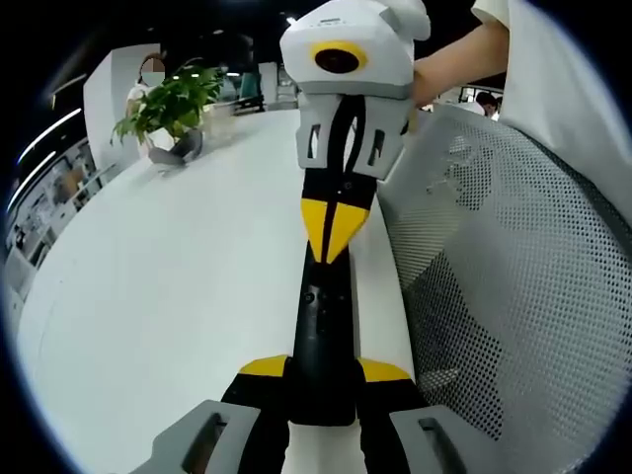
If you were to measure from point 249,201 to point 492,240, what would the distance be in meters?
0.280

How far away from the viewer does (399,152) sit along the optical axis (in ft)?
0.376

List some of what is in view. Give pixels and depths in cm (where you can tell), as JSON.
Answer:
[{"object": "long black remote control", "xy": [323, 326], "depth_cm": 12.5}, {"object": "white desk", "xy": [168, 285], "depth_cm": 16.3}, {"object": "potted plant", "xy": [169, 107]}]

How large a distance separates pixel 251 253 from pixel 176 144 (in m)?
0.553

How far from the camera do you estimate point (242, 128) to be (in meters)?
0.714

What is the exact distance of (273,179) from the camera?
1.033 ft

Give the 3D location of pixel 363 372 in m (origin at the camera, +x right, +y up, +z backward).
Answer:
(0.017, -0.056, -0.086)

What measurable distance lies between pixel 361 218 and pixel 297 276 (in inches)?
3.05

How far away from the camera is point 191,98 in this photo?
36.2 centimetres

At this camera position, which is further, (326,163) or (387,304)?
(387,304)

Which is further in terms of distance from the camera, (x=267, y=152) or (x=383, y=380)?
(x=267, y=152)

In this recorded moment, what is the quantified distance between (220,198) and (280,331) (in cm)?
23.0

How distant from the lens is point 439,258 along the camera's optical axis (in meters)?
0.174

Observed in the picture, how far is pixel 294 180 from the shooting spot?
1.013 ft

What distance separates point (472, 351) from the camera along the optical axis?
0.380 ft

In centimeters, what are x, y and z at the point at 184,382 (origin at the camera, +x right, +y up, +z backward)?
(-10.3, -9.3, -10.3)

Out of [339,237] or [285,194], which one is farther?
[285,194]

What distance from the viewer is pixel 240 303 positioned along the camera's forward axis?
15.5 cm
